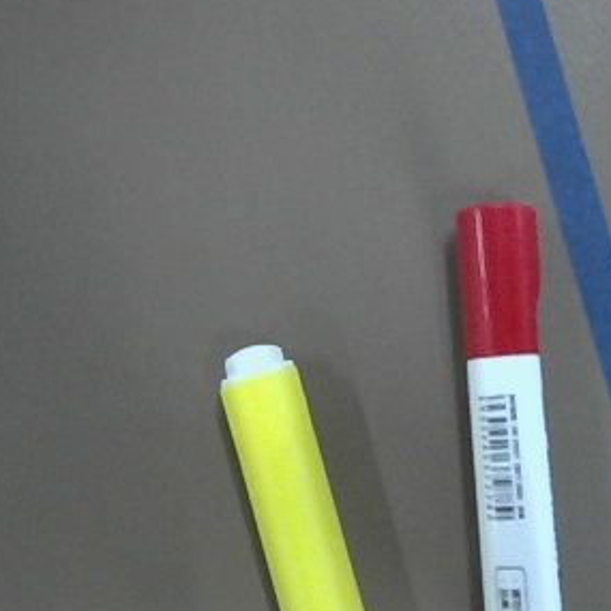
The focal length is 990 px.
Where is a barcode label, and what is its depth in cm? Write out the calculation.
Position in the image: (498, 419)
Edges: (494, 395), (505, 519)
Size in the image = sqrt((505 - 494)**2 + (519 - 395)**2) = 124 px
Actual size ~ 2.4 cm
Distance from the camera = focal length * actual size / size in the image = 990 * 2.4 / 124 = 19.2 cm
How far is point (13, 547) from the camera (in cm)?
20.4
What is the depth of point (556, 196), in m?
0.22
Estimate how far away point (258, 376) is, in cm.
19.8
